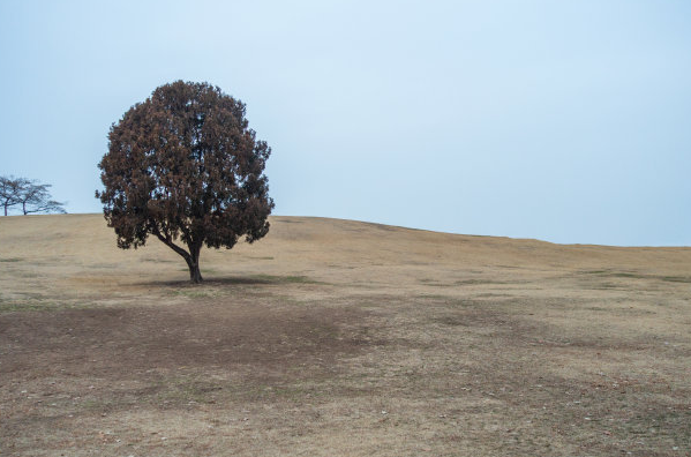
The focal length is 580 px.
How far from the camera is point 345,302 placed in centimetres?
2138

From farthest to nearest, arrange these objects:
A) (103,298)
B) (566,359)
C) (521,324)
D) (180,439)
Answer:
(103,298) → (521,324) → (566,359) → (180,439)

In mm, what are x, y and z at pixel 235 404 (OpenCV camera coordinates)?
(-1857, 2982, 9751)

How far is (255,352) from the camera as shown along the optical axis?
14.1 meters

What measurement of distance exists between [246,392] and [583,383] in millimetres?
6378

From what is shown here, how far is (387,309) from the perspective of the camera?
19879 millimetres

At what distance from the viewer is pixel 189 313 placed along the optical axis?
63.9ft

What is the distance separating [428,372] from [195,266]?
62.0ft

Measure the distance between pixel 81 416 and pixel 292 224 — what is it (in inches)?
1951

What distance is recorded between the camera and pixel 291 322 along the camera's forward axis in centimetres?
1777

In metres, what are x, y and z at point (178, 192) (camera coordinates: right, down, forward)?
(-7.56, -1.64, 25.99)

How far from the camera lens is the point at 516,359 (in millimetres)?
13257

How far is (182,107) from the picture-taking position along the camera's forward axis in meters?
27.8

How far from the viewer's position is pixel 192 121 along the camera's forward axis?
91.0ft

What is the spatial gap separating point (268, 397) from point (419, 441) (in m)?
3.50

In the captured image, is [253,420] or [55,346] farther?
[55,346]

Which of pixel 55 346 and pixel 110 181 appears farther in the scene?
pixel 110 181

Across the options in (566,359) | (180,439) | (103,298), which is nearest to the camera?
(180,439)

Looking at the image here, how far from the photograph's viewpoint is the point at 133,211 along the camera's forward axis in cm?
2696

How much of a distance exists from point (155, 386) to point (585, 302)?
54.3 ft

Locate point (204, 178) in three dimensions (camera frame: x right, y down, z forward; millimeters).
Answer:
(-6525, -2325, 26663)

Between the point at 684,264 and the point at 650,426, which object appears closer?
the point at 650,426

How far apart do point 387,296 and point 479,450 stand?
53.2ft
